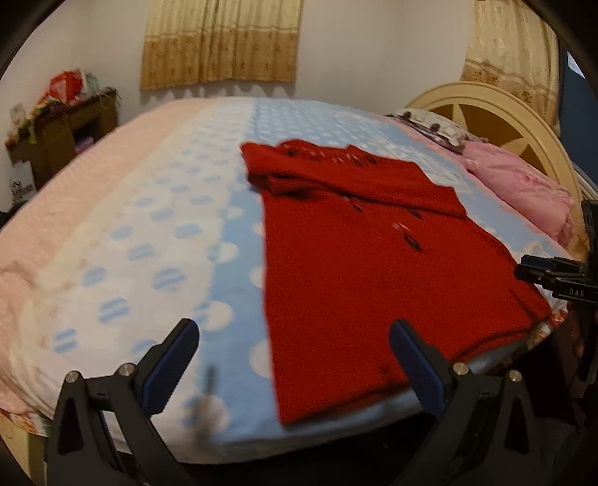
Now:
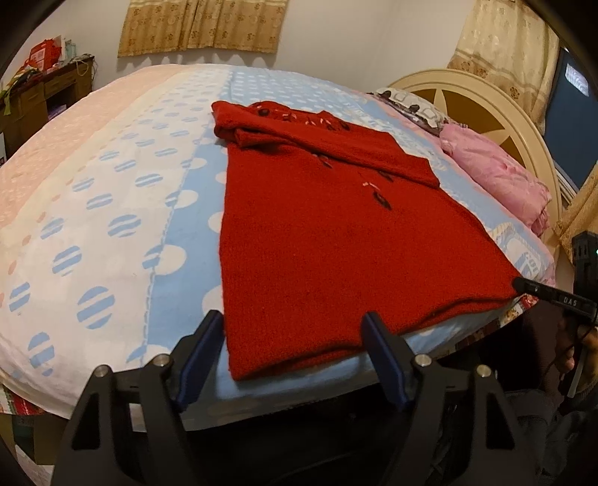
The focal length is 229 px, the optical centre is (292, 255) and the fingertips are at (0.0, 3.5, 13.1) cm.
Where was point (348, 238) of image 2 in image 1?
[382, 286]
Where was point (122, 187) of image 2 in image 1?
[162, 238]
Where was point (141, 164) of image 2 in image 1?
[178, 213]
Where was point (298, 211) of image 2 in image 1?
[336, 264]
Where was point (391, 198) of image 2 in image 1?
[421, 237]
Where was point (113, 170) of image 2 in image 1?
[151, 218]
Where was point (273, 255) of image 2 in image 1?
[314, 311]
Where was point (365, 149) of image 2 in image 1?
[393, 185]
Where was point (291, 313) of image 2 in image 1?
[333, 363]
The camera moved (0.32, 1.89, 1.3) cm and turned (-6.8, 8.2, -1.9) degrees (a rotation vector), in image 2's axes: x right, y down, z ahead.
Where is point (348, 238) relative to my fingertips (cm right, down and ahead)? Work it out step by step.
In image 1: (382, 286)
Lens distortion: too large to triangulate
Depth by eye: about 16.2 cm
Right of the camera = (x - centre x) * depth / focal length = (348 - 292) * 16.2 / 229 = 4.0 cm
Down from the camera = (y - centre y) * depth / focal length = (238 - 255) * 16.2 / 229 = -1.2 cm
From the fingertips = (right, down, depth) - fingertips = (4.0, -1.2, 16.2) - (0.0, 3.5, 13.1) = (4.0, -4.7, 3.1) cm
Would the fingertips close on that exact spot? no
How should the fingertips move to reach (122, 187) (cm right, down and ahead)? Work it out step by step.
In image 1: (162, 238)
Lens distortion: too large to triangulate
Depth by eye: about 16.0 cm
Right of the camera: about -15.5 cm
Down from the camera: about -6.2 cm
From the fingertips = (right, down, depth) - fingertips = (-15.5, -6.2, 16.0) - (0.0, 3.5, 13.1) = (-15.5, -9.7, 2.9) cm
Would the fingertips close on that exact spot? no
